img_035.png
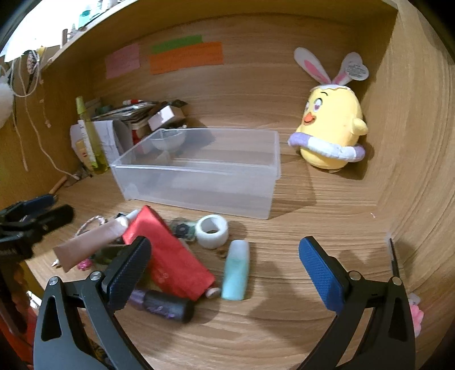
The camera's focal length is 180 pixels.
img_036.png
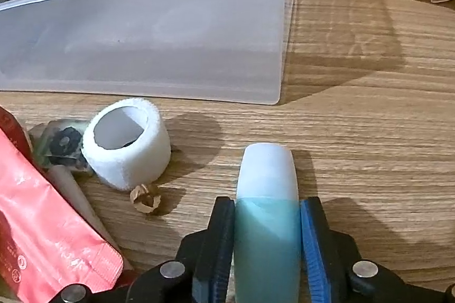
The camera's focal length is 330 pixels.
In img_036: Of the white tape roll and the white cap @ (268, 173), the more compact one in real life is the white cap.
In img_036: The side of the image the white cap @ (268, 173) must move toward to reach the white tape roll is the left.
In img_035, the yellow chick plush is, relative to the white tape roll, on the right.
